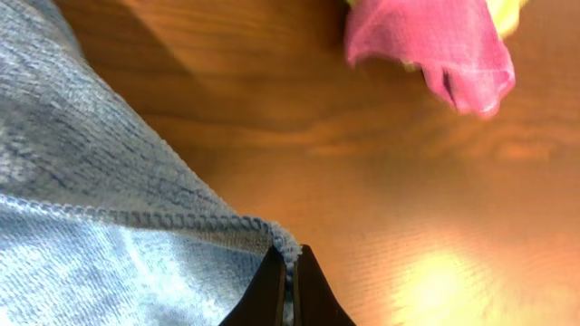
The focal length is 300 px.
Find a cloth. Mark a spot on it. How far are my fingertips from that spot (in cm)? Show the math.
Where the fingertips would meet: at (286, 269), depth ≈ 9.5 cm
Cloth: at (436, 34), depth ≈ 21.3 cm
Forward = object depth - fingertip depth = 21.3 - 9.5 = 11.8 cm
Right of the fingertips ≈ 10.9 cm
Down from the fingertips ≈ -12.7 cm
Distance = sqrt(forward^2 + right^2 + down^2) = sqrt(11.8^2 + 10.9^2 + (-12.7)^2) = 20.5 cm
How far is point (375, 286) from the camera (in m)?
0.26
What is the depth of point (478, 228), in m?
0.31
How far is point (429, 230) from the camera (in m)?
0.28
